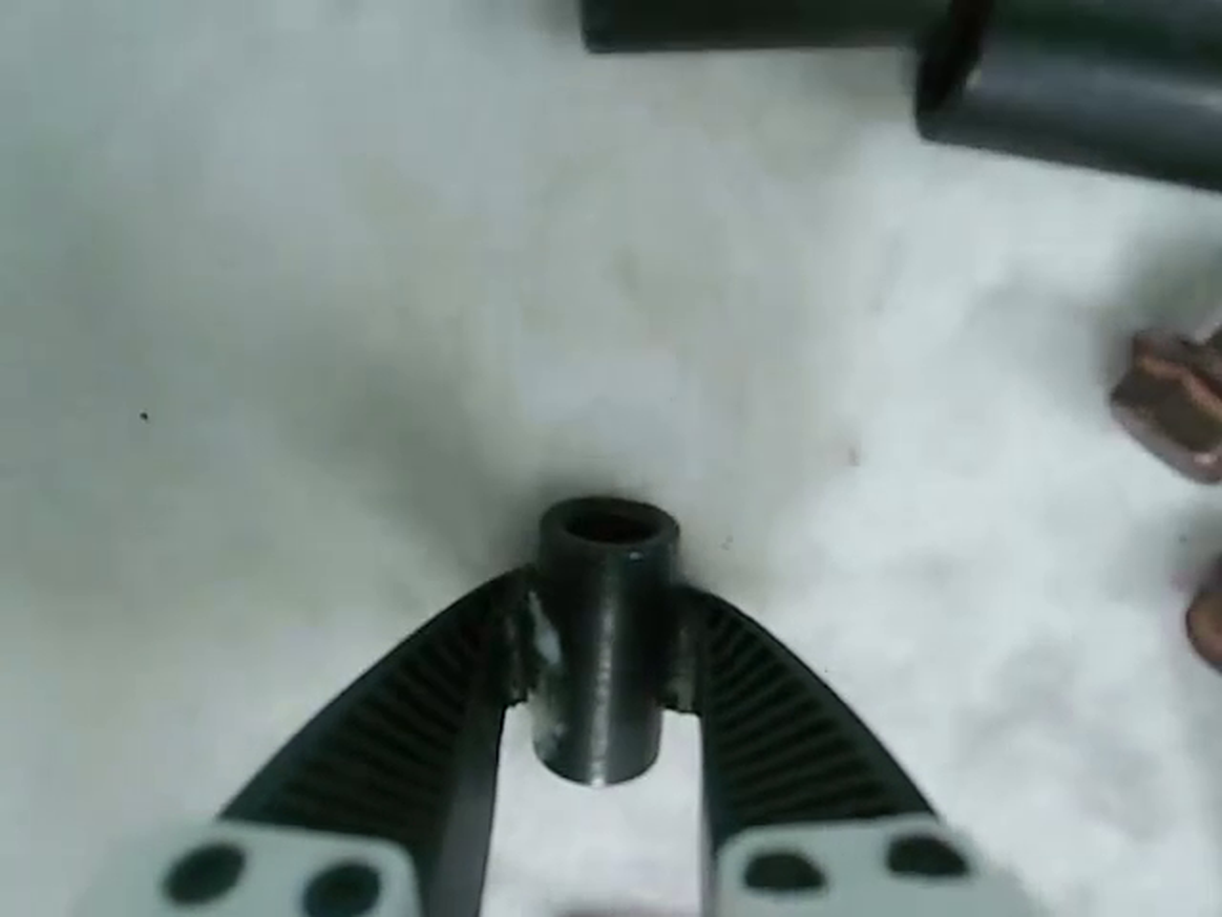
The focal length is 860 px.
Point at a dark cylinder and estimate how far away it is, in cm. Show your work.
Position in the image: (600, 625)
Opposite edges: (588, 784), (610, 500)
Apparent span = sqrt((610 - 588)**2 + (784 - 500)**2) = 285 px
Physical span ~ 3.5 cm
Distance = focal length * physical span / apparent span = 860 * 3.5 / 285 = 10.6 cm
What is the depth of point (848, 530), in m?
0.107
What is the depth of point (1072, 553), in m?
0.107
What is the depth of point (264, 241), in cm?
9.8
